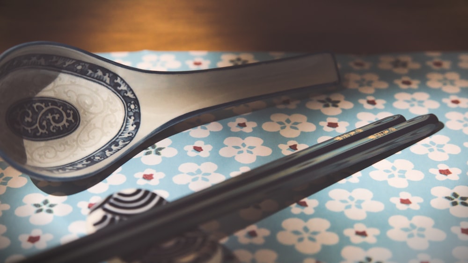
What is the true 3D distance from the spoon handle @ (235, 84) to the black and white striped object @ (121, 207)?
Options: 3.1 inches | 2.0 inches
3.1 inches
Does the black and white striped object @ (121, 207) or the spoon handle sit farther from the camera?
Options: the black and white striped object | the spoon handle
the spoon handle
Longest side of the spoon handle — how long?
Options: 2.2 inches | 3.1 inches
3.1 inches
